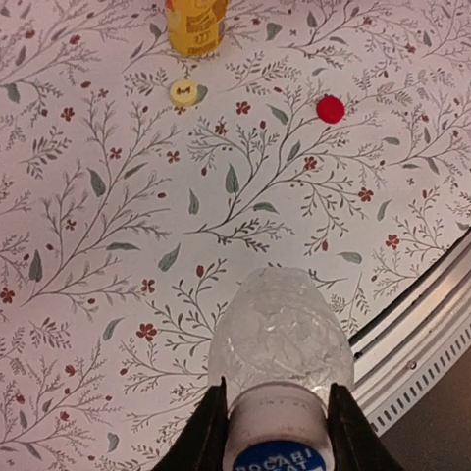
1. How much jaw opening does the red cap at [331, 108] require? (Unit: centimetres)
3.2 cm.
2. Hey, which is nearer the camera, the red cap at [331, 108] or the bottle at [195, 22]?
The bottle.
